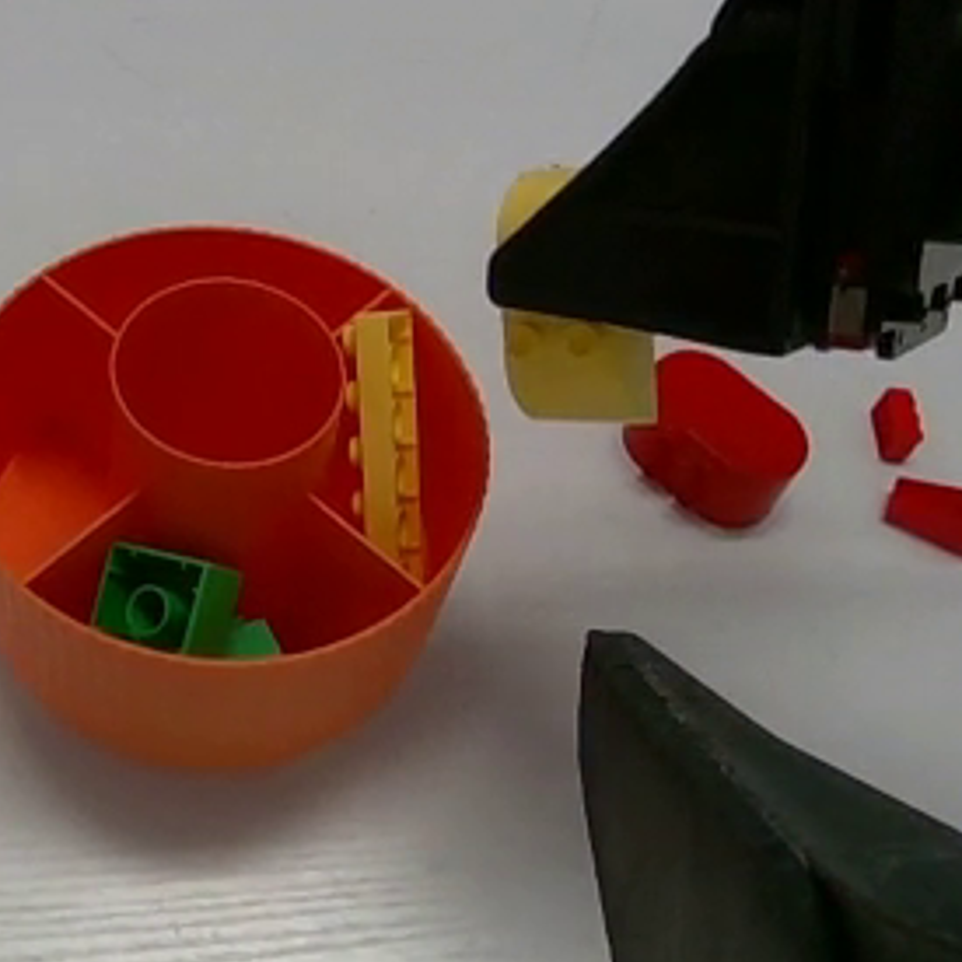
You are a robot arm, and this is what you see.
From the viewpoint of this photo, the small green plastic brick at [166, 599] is 35.8 cm away.
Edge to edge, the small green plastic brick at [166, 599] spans 2.5 cm.
